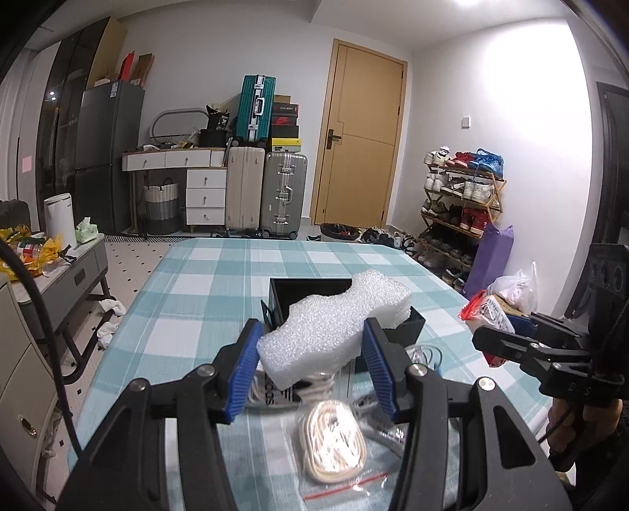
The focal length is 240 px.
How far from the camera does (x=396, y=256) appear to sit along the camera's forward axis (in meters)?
0.712

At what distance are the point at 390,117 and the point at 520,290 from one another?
7.351ft

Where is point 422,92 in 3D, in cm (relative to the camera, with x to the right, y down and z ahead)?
(120.4, -187.8, 199.3)

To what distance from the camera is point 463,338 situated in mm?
351

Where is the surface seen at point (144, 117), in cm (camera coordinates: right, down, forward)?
(-168.6, -143.0, 163.7)

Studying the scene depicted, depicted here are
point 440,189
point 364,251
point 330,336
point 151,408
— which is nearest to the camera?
point 151,408

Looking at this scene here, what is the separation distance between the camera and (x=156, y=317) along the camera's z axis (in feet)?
0.981

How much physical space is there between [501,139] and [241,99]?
2.021 meters

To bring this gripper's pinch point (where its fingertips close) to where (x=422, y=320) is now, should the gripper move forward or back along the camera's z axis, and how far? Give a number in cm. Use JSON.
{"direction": "forward", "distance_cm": 13.8}

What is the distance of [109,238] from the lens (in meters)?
1.574

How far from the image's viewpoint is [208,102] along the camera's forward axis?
1790 millimetres

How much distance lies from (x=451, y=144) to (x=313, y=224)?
65.04 inches

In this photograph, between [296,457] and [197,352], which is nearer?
[296,457]

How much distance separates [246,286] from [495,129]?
1984 mm

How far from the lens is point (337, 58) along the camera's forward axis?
188.2cm

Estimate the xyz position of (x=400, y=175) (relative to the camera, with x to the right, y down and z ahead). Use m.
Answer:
(1.023, -1.002, 2.579)

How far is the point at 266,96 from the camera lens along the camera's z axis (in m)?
1.604

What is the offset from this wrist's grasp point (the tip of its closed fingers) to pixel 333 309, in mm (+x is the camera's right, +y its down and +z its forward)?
(11, -10, -6)

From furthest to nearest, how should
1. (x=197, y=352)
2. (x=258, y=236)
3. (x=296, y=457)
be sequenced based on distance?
(x=258, y=236), (x=197, y=352), (x=296, y=457)

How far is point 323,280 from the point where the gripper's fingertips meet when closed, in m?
0.211

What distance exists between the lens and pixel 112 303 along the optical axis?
80.1 cm

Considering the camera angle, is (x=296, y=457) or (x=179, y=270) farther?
(x=179, y=270)

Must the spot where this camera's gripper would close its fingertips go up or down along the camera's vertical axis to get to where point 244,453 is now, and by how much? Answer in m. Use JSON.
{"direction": "down", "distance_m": 0.135}

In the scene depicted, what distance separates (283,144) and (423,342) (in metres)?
1.932

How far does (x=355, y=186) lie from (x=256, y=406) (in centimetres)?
261.4

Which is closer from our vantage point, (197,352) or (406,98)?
(197,352)

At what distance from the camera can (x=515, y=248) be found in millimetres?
1194
